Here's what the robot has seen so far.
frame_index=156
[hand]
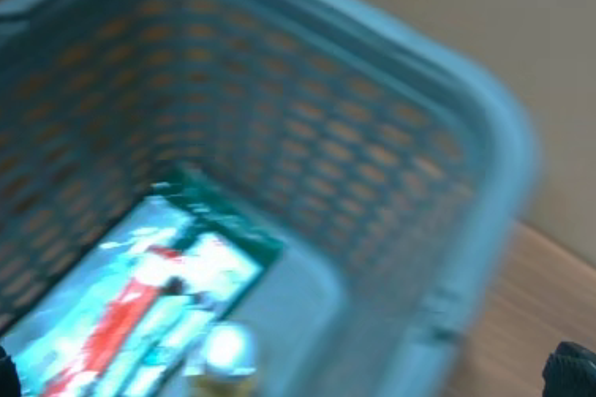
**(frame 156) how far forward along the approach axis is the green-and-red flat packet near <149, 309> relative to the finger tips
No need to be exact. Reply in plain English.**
I'd say 28 cm.

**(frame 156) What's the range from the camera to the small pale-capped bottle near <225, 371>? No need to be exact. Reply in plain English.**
I'd estimate 32 cm.

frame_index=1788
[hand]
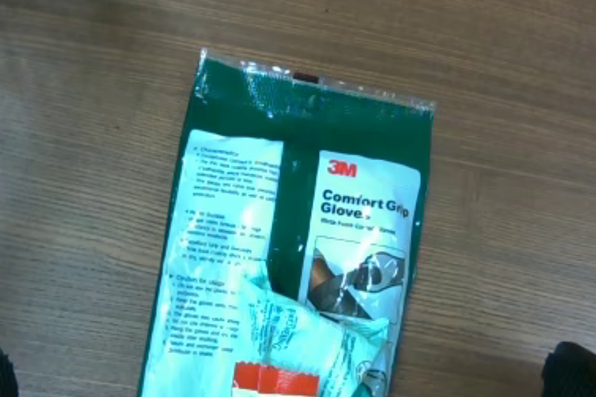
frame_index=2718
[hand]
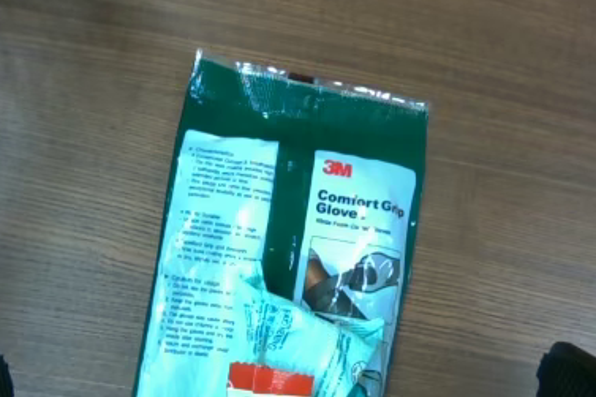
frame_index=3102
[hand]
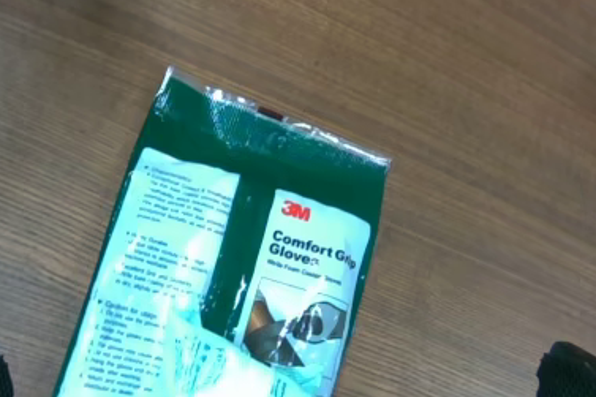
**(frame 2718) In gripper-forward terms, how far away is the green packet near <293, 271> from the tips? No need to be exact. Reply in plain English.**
Looks like 15 cm.

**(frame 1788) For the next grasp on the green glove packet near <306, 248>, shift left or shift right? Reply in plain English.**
Right!

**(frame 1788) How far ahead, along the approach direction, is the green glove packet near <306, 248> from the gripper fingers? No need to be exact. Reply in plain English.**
It's 16 cm.

